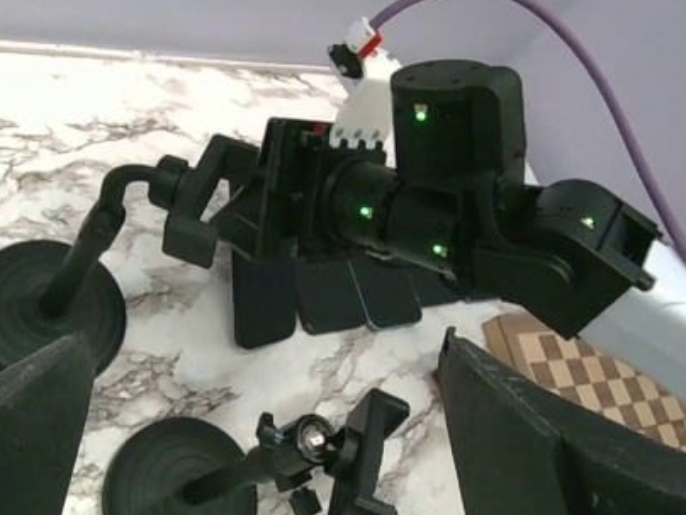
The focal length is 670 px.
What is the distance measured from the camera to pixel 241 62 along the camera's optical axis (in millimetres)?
701

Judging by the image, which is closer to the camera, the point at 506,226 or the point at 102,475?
the point at 506,226

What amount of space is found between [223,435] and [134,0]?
1.246 feet

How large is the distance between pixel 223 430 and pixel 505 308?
0.392 m

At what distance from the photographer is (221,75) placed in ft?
2.203

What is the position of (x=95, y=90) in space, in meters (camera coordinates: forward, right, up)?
(0.572, -0.218, 0.146)

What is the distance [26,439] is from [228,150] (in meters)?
0.242

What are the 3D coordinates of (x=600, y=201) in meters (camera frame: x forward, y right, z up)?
(0.389, 0.145, 0.032)

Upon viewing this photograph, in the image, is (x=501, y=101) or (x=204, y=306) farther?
(x=204, y=306)

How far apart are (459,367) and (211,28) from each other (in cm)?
58.9

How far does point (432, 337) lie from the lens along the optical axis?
67.6 centimetres

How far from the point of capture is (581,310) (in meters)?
0.374

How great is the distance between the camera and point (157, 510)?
427 mm

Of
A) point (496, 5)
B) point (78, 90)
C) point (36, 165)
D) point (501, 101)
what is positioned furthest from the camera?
point (496, 5)

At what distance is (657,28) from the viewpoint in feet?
2.737

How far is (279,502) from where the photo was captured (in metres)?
0.500

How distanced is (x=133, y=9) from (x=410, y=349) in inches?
15.93

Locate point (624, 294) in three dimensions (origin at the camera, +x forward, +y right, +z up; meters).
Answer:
(0.363, 0.149, -0.020)

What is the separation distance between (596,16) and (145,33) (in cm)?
58.9

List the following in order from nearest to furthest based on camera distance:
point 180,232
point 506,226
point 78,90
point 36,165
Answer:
point 180,232
point 506,226
point 36,165
point 78,90

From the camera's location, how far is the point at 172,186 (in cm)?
31.7

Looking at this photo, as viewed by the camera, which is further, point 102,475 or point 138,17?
point 138,17

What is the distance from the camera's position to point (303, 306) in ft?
1.943
